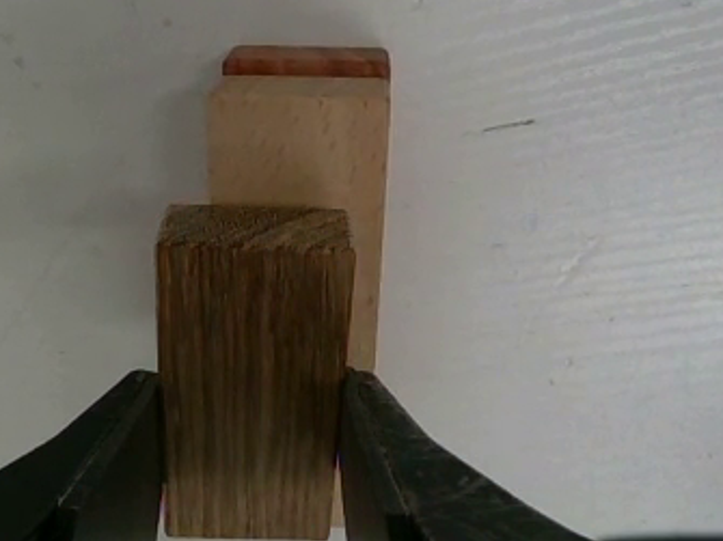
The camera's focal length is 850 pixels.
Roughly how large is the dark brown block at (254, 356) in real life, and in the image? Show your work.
Real size ≈ 5.8 cm
Edge pixels: (254, 207), (254, 535)
Apparent size = 535 − 207 = 328 px
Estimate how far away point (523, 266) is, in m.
0.175
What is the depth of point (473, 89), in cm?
16.0
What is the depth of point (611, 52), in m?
0.154
